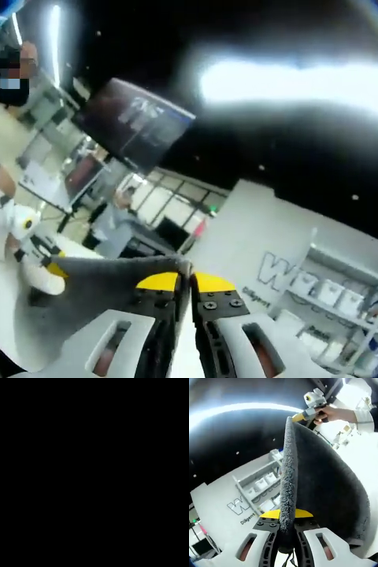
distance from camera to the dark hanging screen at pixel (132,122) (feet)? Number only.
2.2
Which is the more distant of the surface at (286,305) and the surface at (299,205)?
surface at (299,205)
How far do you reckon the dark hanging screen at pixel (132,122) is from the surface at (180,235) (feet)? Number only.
11.4
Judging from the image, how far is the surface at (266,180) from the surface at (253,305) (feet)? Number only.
7.1
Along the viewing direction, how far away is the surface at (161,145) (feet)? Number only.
2.1
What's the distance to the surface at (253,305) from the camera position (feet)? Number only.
6.3
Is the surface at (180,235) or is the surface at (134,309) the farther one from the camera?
surface at (180,235)
